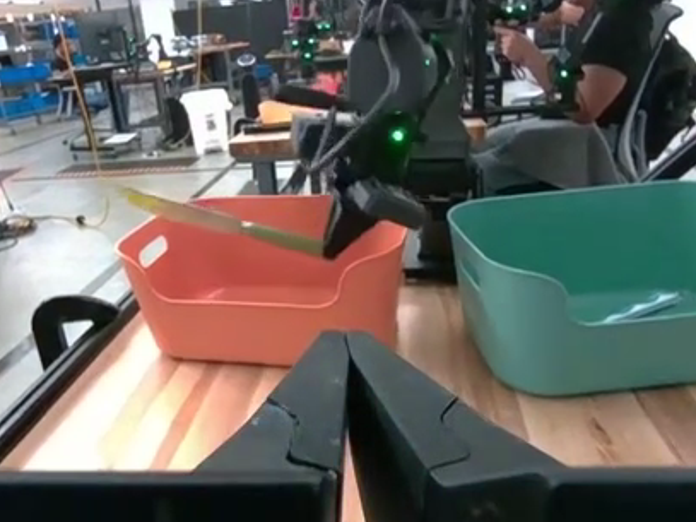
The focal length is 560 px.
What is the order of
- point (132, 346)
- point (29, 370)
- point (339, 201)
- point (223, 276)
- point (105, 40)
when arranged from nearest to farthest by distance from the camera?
point (339, 201)
point (132, 346)
point (223, 276)
point (29, 370)
point (105, 40)

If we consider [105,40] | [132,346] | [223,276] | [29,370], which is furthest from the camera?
[105,40]

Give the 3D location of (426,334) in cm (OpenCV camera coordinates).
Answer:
(7.9, 7.5, 57.7)

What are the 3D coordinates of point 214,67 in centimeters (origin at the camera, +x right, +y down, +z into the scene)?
(-131.3, -189.6, 533.0)

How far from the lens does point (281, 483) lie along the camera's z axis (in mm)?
34

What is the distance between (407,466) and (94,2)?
5816 mm

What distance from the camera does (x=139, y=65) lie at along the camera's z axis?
5109mm

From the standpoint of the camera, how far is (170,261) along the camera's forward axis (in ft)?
2.01

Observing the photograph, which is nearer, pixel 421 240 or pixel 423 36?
pixel 423 36

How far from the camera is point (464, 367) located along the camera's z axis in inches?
20.42

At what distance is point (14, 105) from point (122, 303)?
597.1 cm

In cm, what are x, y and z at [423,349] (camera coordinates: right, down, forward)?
(7.2, 8.7, 55.0)

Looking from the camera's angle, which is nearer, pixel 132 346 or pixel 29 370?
pixel 132 346

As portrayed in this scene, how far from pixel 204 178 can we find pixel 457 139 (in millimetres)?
4152

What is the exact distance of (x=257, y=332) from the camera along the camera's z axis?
0.50 meters

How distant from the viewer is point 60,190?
4.64 metres

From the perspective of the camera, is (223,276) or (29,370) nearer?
(223,276)

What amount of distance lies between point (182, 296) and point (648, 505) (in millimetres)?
629

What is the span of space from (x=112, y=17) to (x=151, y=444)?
5.45m

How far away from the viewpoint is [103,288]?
9.422 feet

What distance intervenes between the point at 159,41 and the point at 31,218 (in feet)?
6.97

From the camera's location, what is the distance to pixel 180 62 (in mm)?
5183

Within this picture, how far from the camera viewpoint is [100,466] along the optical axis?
0.41 metres
